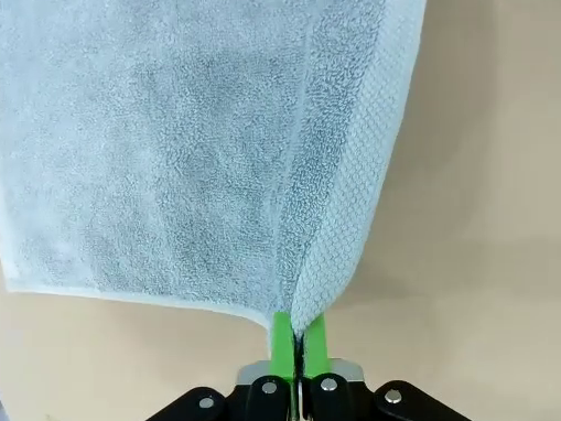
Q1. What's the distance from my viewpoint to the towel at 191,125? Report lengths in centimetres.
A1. roughly 22.1 centimetres

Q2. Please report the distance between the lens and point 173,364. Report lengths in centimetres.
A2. roughly 26.3 centimetres

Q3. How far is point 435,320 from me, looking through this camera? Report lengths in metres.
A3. roughly 0.209 metres

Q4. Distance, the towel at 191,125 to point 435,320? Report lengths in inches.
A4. roughly 7.0 inches

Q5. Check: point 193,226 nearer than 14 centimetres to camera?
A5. no

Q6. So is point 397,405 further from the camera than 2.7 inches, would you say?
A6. yes

